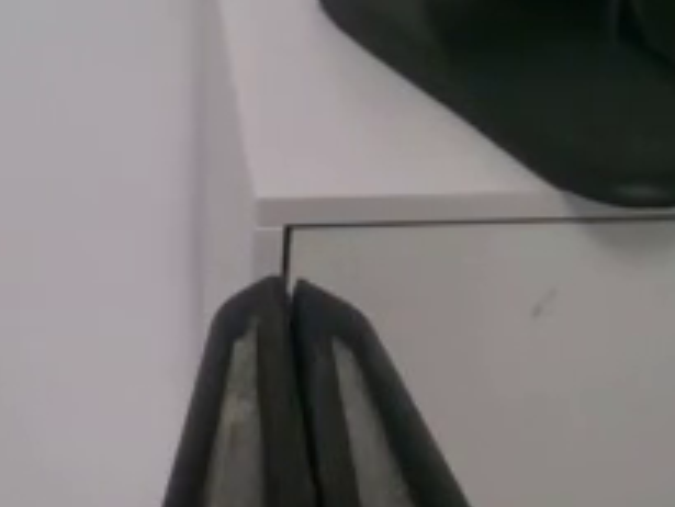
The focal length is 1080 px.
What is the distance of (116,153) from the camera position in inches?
21.99

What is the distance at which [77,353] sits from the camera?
2.028ft

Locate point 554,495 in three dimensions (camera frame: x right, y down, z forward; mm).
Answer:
(74, 84, 380)

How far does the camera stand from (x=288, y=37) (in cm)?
38.0

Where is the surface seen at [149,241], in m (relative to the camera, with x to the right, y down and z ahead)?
(-0.105, -0.006, 0.589)

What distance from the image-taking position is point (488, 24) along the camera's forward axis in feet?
1.207

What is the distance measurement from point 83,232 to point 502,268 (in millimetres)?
320

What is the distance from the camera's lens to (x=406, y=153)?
1.040ft

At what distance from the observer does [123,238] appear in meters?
0.585

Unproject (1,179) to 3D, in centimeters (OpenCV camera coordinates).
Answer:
(-17.8, -3.9, 55.5)

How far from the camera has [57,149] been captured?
0.552m

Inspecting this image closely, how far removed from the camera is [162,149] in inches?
22.13

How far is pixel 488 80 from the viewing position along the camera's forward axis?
33.6 centimetres
